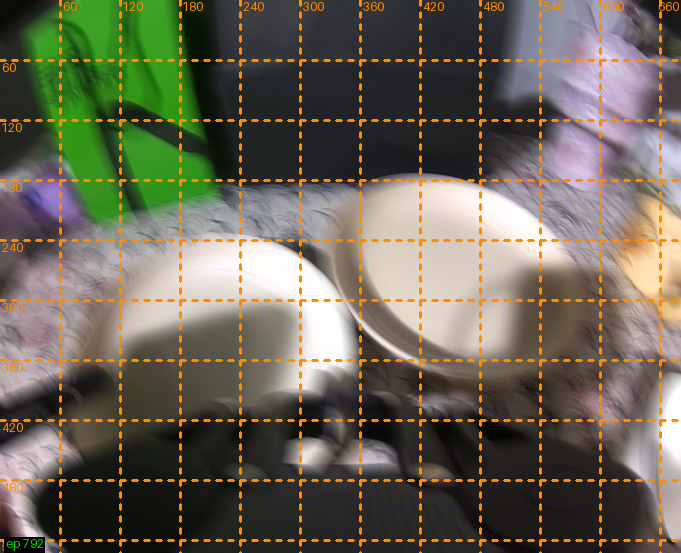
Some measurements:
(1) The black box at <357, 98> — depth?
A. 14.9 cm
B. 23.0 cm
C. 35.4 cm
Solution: B
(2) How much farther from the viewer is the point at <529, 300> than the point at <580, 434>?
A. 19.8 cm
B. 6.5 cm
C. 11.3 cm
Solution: B
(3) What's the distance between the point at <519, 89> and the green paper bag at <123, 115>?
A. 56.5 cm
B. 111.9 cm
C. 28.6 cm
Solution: B
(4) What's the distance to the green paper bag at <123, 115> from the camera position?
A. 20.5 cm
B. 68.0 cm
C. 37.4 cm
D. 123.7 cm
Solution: A
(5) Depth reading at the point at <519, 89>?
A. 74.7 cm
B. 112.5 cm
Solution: A
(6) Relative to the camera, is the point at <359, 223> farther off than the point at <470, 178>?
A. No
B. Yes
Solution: A
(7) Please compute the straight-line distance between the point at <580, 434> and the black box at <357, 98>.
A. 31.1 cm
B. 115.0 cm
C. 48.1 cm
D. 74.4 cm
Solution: A
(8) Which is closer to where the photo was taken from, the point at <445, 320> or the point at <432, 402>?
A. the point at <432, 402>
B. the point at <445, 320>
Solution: A
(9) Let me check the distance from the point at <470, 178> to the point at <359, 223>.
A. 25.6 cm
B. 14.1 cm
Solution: B
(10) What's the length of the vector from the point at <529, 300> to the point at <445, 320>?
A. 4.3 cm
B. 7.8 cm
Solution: B
